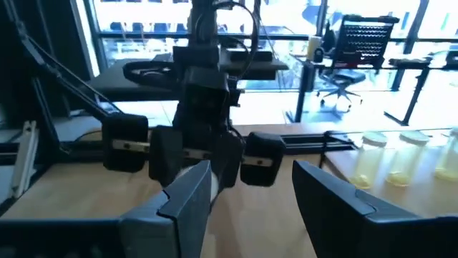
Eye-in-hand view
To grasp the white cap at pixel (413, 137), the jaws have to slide right.
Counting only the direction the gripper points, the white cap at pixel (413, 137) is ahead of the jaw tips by 128 mm.
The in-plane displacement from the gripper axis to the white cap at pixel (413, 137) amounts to 179 mm to the right and 36 mm down.
